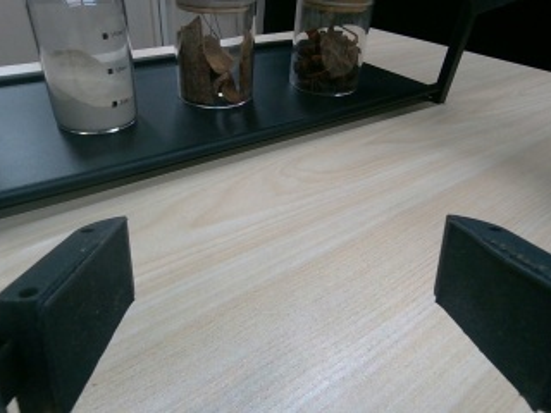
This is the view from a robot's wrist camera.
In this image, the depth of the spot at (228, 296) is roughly 16.1 centimetres.
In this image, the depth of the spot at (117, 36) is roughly 22.6 centimetres.
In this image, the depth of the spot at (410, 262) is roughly 18.8 centimetres.
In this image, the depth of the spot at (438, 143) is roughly 29.9 centimetres.
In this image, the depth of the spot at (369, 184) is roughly 24.2 centimetres.
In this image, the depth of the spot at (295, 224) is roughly 20.4 centimetres.
